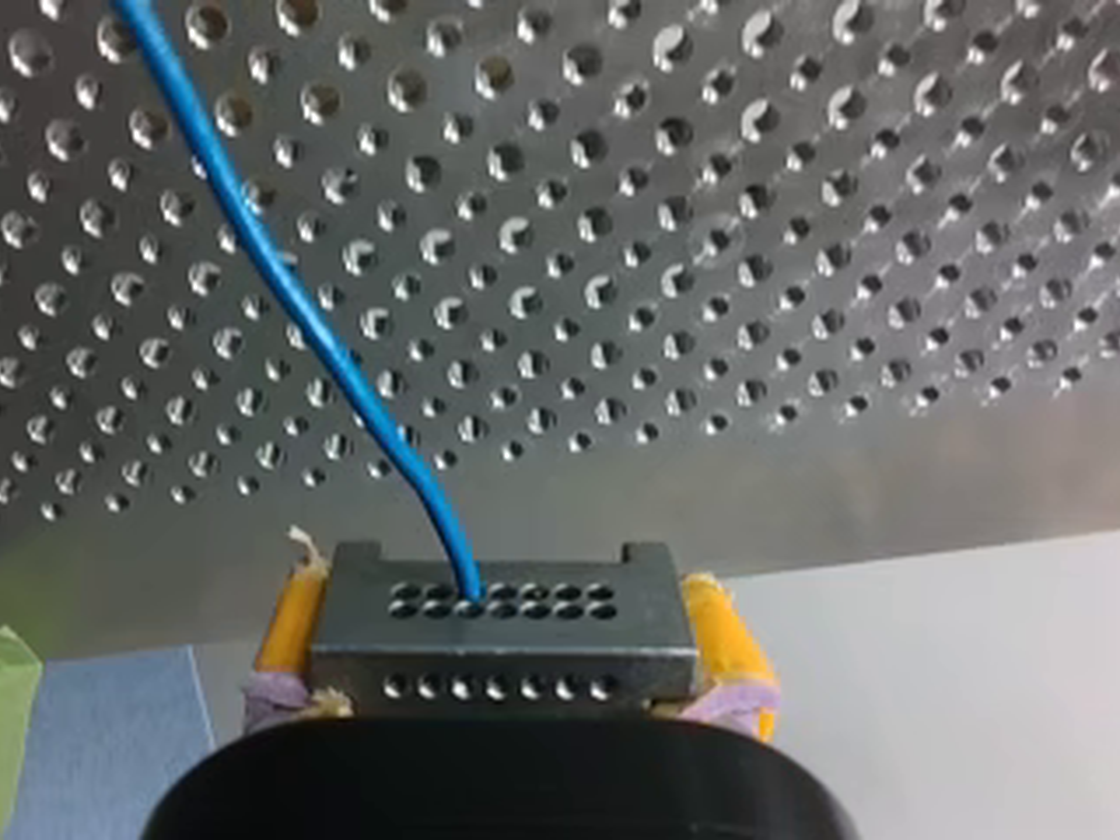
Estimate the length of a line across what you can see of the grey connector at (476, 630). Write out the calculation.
Actual span ≈ 4.0 cm
Edges: (313, 630), (691, 630)
Span in pixels = 691 − 313 = 378 px
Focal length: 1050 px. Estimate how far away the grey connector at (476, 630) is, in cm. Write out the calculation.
Depth = focal length × actual span ÷ span in pixels = 1050 × 4.0 ÷ 378 = 11.1 cm
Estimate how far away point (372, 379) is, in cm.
29.3
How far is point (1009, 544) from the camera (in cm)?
34.4
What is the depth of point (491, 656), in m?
0.110
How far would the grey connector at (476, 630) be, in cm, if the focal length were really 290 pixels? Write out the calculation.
Depth = focal length × actual span ÷ span in pixels = 290 × 4.0 ÷ 378 = 3.1 cm
